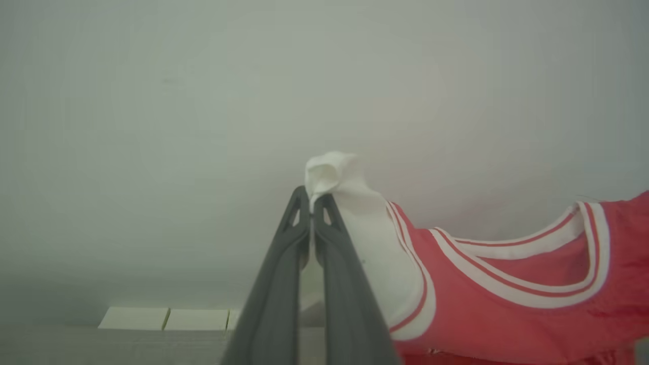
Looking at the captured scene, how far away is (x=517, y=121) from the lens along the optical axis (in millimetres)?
268

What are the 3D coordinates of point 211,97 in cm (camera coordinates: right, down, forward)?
(-10.7, -7.4, 23.5)

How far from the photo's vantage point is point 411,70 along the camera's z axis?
0.23 metres

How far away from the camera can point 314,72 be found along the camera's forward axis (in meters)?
0.23

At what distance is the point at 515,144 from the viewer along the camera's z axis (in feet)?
0.93

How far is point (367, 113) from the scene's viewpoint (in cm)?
25.2

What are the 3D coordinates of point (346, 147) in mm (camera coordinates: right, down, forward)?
(25, -29, 269)

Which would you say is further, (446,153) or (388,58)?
(446,153)

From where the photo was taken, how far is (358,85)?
0.24 meters

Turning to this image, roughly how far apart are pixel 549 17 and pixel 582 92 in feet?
0.32

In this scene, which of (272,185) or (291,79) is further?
(272,185)

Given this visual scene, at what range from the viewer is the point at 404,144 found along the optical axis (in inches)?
10.72

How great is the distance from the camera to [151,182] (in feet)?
0.93

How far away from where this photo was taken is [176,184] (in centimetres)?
28.5

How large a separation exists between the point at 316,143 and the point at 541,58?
9.47 inches

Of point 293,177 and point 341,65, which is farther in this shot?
point 293,177

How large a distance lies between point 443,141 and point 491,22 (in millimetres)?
118

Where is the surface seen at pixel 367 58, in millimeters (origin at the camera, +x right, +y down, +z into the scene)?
(40, -107, 226)

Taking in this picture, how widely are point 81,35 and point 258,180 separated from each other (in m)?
0.22

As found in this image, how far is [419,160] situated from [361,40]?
14.4 cm

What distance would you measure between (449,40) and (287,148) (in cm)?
18.7
